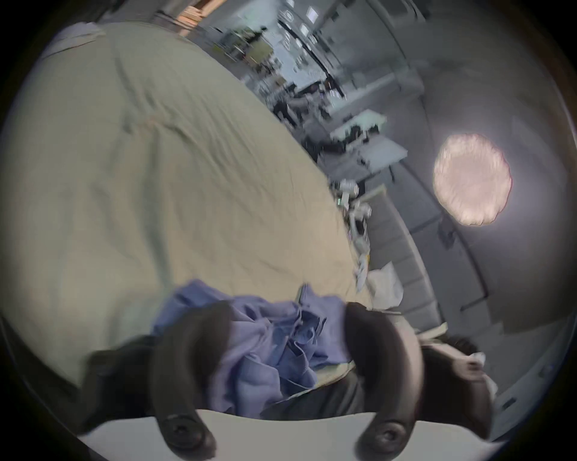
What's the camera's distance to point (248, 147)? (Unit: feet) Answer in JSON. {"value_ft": 1.3}
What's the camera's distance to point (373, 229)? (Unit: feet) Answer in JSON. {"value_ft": 3.9}
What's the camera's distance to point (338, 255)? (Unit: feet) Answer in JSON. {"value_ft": 2.0}
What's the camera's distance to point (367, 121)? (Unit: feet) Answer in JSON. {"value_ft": 10.6}
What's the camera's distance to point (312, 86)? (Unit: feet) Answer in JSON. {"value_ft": 10.2}
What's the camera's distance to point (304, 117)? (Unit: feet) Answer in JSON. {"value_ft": 11.7}
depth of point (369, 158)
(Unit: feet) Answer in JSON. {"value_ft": 9.6}
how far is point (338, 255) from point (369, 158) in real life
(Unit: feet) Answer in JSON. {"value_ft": 10.2}
